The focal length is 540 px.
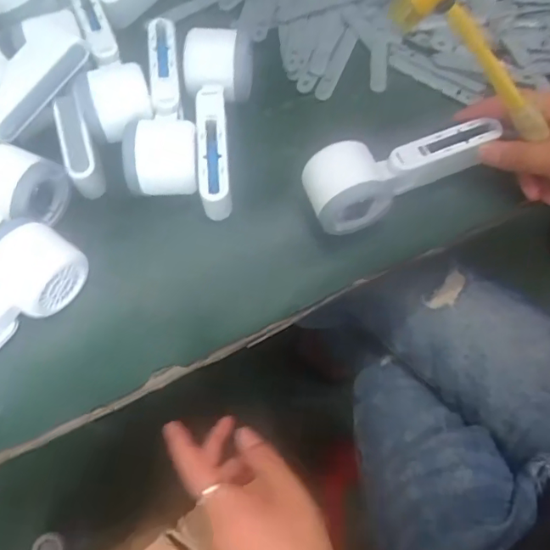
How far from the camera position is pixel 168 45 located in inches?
18.27

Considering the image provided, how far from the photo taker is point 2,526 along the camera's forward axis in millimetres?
1028

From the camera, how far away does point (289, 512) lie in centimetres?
39.2

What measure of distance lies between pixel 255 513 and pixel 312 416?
602 millimetres

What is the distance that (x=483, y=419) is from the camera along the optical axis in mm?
516

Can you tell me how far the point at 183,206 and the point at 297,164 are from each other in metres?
0.113

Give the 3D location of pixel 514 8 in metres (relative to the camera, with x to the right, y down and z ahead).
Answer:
(0.237, -0.264, 0.536)

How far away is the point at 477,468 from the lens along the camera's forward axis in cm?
46.3

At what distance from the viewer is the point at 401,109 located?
19.88 inches

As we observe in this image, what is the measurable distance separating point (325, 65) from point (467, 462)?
1.237 feet

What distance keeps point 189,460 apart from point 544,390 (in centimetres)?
31.9

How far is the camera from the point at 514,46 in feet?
1.680

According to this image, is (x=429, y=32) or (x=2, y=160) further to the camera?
(x=429, y=32)

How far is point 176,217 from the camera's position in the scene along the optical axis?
0.438 m

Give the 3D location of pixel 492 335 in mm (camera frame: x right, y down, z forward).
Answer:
(201, 56, 500)

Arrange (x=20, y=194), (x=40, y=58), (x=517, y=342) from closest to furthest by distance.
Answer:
(x=20, y=194) < (x=40, y=58) < (x=517, y=342)

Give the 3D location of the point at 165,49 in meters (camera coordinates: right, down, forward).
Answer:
(-0.094, -0.192, 0.463)

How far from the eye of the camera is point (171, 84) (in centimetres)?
43.9

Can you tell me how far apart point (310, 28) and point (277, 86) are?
0.273ft

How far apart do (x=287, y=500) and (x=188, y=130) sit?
292 millimetres

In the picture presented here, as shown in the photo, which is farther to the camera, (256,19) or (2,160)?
(256,19)

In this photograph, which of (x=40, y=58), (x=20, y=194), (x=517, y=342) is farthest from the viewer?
(x=517, y=342)

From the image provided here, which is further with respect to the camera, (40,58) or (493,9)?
(493,9)
